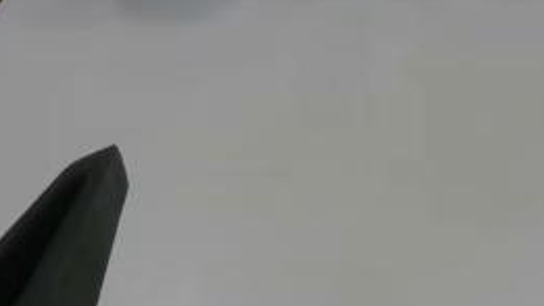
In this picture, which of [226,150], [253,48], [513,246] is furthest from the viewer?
[253,48]

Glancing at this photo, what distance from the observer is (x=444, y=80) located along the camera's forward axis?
39.0 cm

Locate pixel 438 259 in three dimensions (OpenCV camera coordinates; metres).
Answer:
(0.073, 0.047, 0.288)

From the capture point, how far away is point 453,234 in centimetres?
29.8

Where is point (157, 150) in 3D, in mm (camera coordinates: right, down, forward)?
(-59, 0, 362)

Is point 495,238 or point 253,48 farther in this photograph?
point 253,48

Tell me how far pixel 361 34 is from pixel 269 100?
8.9cm

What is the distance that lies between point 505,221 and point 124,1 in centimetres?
31.9

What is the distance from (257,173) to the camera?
0.341 m

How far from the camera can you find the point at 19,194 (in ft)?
1.129

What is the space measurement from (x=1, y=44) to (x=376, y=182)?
0.901 ft

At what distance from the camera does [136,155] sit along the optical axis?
0.361 meters

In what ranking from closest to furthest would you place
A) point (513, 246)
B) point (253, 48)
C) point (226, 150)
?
point (513, 246) → point (226, 150) → point (253, 48)

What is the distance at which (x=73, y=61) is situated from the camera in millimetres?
437

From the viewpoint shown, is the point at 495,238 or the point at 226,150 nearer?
the point at 495,238

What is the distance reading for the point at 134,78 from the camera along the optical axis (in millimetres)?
417

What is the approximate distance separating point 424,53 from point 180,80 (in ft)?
0.489

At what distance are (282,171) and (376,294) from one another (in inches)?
3.54

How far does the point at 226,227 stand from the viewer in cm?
31.4

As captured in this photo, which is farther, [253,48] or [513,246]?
[253,48]

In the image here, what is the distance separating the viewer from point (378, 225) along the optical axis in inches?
12.07

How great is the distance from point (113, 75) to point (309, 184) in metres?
0.157

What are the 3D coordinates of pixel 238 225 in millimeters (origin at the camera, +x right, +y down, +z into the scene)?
(-15, 34, 315)
